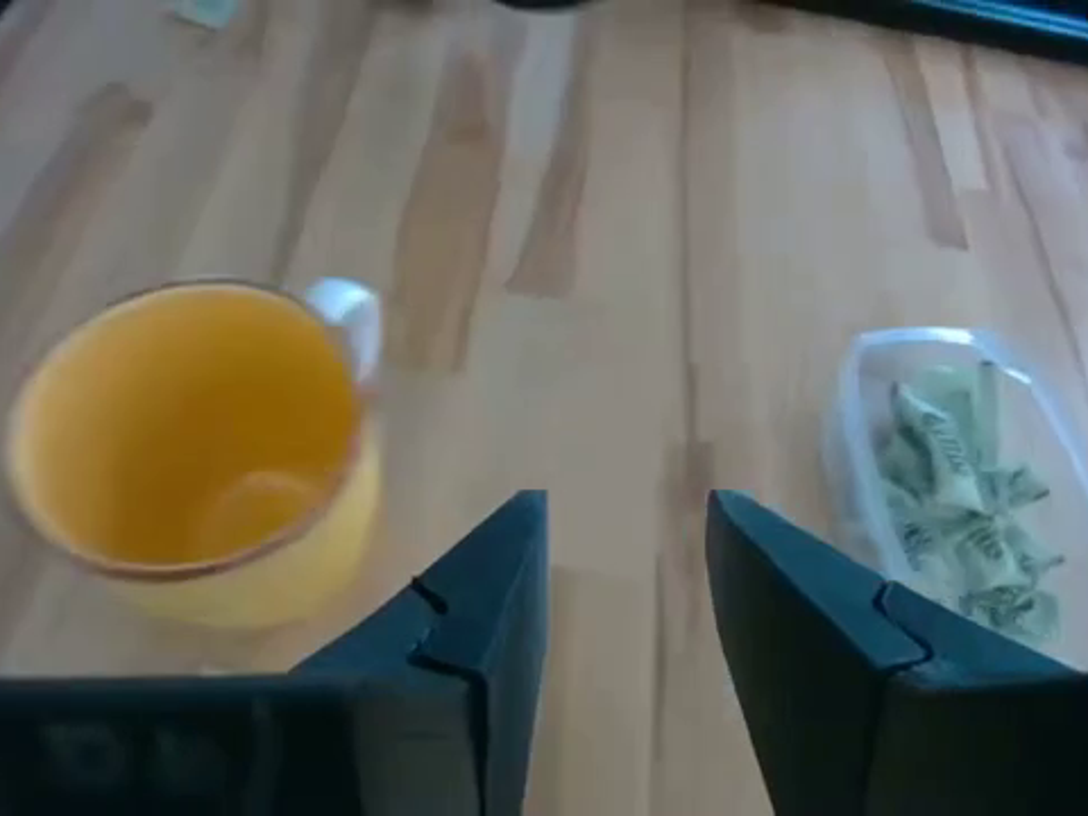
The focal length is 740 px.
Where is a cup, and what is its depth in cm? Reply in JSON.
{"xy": [193, 456], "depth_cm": 24.8}
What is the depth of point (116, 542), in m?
0.21
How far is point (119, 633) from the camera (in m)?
0.25
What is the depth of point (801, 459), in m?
0.33
